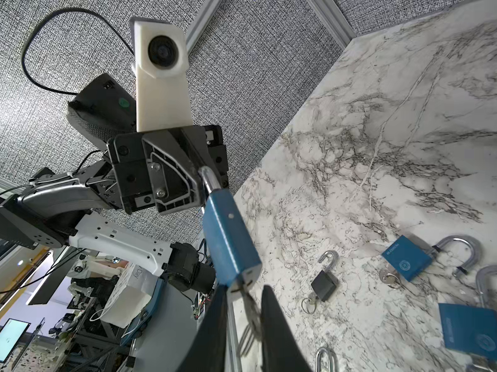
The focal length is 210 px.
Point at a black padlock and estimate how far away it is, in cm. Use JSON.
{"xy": [324, 284], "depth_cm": 30.1}
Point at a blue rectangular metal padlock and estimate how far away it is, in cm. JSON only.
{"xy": [471, 327], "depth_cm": 17.7}
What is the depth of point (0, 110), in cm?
59.6
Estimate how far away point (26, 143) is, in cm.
63.5
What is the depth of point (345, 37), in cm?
69.4
